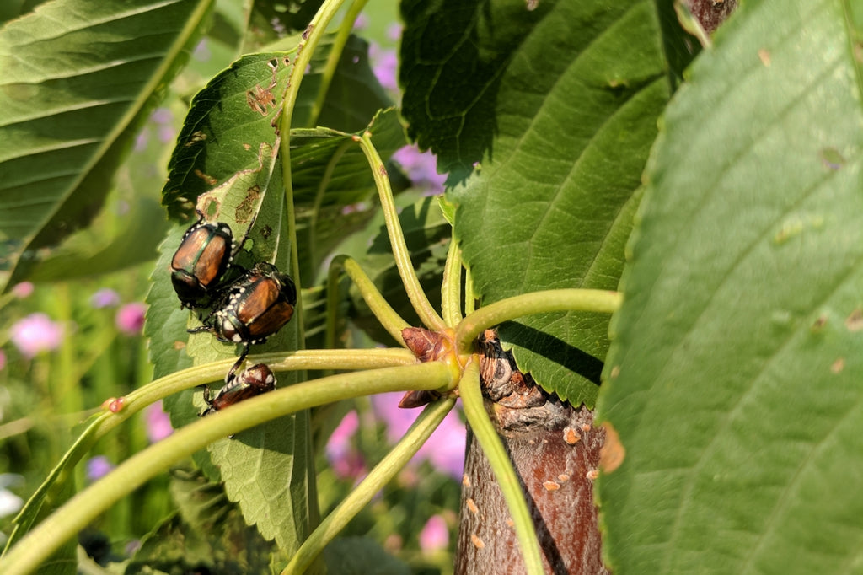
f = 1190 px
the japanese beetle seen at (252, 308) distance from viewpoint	0.13 meters
